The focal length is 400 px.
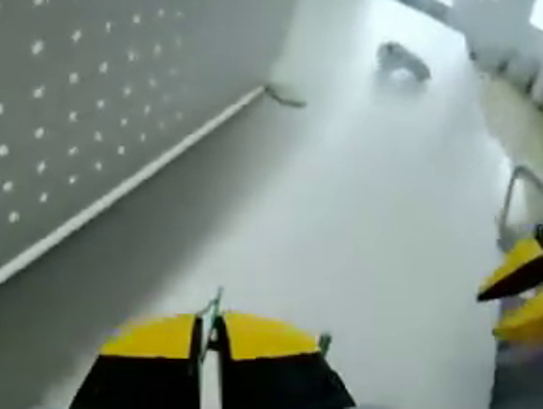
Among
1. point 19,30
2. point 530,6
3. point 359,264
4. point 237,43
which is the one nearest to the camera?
point 19,30

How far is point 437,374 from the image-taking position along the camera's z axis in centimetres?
28.0

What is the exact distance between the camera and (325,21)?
3.035 feet

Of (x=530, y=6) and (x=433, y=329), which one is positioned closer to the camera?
(x=433, y=329)

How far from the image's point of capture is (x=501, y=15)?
14.300 ft

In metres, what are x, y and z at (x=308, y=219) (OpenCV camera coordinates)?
(0.035, 0.014, 0.371)

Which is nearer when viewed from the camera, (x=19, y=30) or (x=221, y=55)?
(x=19, y=30)

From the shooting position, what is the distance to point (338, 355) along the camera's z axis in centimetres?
27.4

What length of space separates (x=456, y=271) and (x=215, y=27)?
335mm

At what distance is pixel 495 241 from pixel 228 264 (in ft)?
1.10

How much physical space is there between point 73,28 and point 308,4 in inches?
39.56

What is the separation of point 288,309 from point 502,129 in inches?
146.95

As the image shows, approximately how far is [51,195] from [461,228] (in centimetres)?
42.2

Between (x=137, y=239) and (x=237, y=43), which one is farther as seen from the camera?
(x=237, y=43)

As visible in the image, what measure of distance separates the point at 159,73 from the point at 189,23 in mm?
46

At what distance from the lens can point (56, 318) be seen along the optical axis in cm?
22.2

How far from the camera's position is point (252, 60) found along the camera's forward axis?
0.44 metres

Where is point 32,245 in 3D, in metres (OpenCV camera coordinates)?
(-0.164, 0.035, 0.241)

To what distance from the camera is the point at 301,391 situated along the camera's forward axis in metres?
0.07

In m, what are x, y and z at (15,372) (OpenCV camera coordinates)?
(-0.143, 0.109, 0.186)

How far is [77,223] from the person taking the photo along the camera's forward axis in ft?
0.91

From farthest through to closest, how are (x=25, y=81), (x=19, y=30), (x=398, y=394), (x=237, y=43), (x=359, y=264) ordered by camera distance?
1. (x=237, y=43)
2. (x=359, y=264)
3. (x=398, y=394)
4. (x=25, y=81)
5. (x=19, y=30)

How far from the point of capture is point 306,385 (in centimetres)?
7.3
